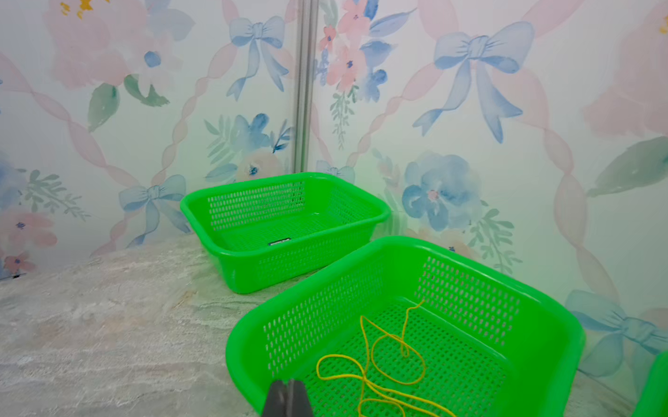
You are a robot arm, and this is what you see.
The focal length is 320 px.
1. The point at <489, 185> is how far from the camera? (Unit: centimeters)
~55.4 centimeters.
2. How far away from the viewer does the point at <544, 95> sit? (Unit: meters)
~0.481 meters.
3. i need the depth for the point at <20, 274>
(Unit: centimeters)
~53.7 centimeters.
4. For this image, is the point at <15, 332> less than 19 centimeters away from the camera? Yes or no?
No.
